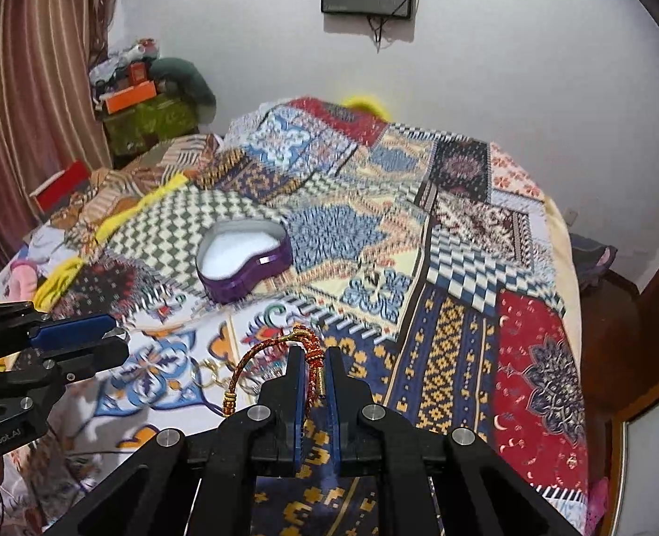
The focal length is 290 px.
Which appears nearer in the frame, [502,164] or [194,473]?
[194,473]

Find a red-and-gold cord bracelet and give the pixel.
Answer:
[315, 357]

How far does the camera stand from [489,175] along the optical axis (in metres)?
0.562

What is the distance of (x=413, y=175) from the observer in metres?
0.564

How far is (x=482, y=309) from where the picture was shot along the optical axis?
0.257m

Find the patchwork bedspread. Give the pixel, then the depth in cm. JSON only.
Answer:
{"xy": [459, 275], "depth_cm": 27.2}

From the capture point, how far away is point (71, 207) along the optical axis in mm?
665

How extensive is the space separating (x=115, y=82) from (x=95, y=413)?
5.886 ft

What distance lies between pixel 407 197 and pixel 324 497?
15.27 inches

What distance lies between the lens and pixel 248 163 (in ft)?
1.707

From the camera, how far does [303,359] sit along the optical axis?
0.110m

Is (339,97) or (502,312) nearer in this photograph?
(502,312)

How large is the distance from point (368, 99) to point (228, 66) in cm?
82.0

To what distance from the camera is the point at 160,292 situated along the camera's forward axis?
0.937ft

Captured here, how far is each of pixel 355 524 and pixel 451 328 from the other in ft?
0.591

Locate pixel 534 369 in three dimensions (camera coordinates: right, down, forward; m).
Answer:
(0.189, 0.088, 0.204)

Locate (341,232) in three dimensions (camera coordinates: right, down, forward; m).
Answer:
(0.014, -0.041, 0.334)

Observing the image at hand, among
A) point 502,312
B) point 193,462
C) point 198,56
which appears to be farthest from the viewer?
point 198,56

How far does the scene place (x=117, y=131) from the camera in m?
1.223
